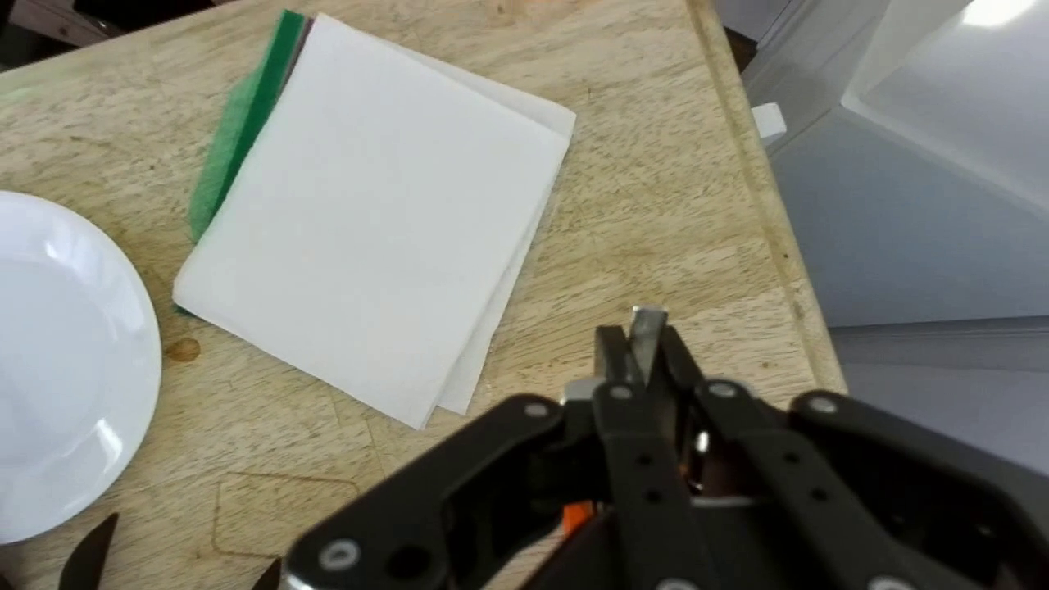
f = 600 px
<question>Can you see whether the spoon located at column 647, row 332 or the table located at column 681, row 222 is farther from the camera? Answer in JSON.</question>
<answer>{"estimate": "table"}</answer>
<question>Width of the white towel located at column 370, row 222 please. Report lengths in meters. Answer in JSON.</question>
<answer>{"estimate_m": 0.151}</answer>
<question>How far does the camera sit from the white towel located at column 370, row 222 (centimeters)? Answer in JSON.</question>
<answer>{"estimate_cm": 30.3}</answer>
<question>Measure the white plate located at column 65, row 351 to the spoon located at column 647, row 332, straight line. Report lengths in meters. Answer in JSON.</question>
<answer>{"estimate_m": 0.297}</answer>
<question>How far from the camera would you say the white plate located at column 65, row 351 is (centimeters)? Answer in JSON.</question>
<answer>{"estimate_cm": 29.9}</answer>
